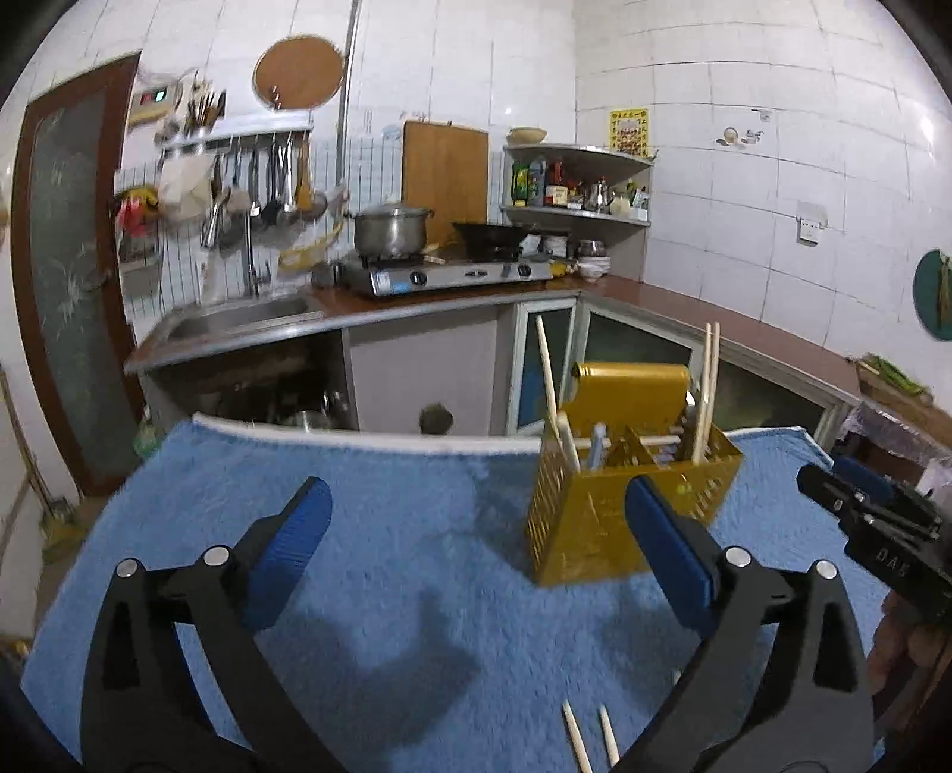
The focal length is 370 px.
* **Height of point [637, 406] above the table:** 5 inches
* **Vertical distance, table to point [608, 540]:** 2 inches
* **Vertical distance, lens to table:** 11 inches
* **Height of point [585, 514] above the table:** 4 inches
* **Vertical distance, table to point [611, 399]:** 5 inches
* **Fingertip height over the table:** 7 inches
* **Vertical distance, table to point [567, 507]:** 4 inches
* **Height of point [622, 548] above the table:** 2 inches
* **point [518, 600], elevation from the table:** 0 inches
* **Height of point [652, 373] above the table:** 6 inches
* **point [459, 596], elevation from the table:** 0 inches
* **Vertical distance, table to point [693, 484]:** 4 inches
